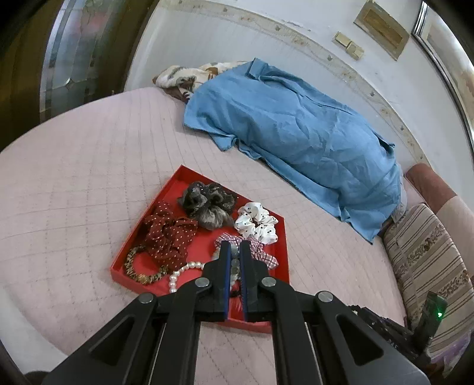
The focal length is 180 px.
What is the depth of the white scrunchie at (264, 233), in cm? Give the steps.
True size ≈ 7.2 cm
Edges: (238, 216), (274, 227)
Apparent size = √((274 - 238)² + (227 - 216)²) = 38 px
Distance = focal length · true size / apparent size = 180 · 7.2 / 38 = 34.1 cm
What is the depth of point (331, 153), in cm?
57.2
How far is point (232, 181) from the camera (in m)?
0.446
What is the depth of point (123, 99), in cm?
48.3
